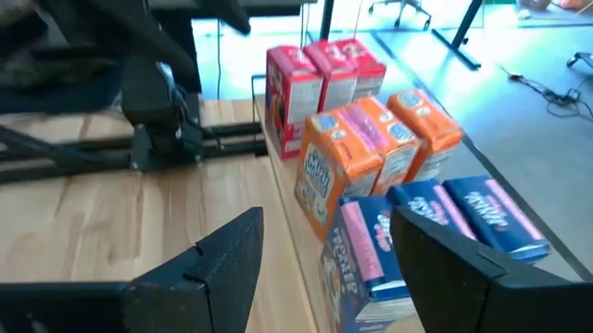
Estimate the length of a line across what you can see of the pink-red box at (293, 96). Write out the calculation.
Actual size: about 13.6 cm
Edges: (292, 157), (294, 46)
Apparent size = sqrt((294 - 292)^2 + (157 - 46)^2) = 111 px
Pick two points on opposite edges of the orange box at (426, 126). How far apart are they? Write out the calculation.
Actual size: about 9.0 cm
Edges: (418, 89), (437, 173)
Apparent size = sqrt((437 - 418)^2 + (173 - 89)^2) = 86 px
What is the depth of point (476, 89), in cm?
255.0
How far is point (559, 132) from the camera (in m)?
2.235
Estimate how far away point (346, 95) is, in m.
0.352
